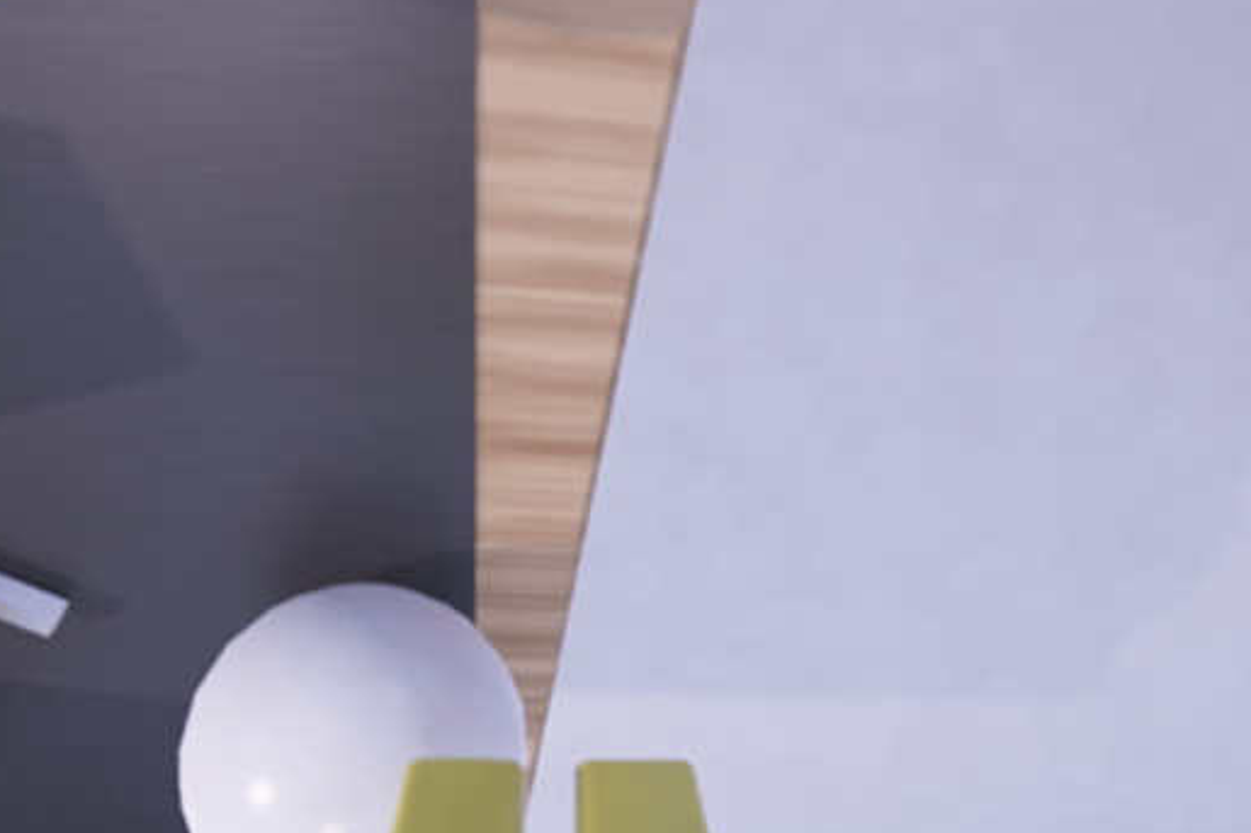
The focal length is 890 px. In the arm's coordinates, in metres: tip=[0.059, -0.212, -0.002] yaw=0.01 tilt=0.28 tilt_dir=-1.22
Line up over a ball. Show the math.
Ball: at (334, 744)
Where the gripper would land: (517, 516)
Error right in the picture ≈ -0.028 m
Error up in the picture ≈ -0.003 m
Picture right, in the arm's axes = (cos(yaw), sin(yaw)) = (cos(0.01), sin(0.01)) = (1.000, 0.010)
Picture up, in the arm's axes = (-sin(yaw), cos(yaw)) = (-0.010, 1.000)
Move = error right · picture right + error up · picture up = -0.028 · (1.000, 0.010) + (-0.003) · (-0.010, 1.000) = (-0.028, -0.003) m
New position = tip + move = (0.059, -0.212) + (-0.028, -0.003) = (0.031, -0.215) m
Length of the move = √((-0.028)² + (-0.003)²) = 0.028 m
Lined up before the move (within 0.02 m)? 0.028 ≥ 0.02, so no
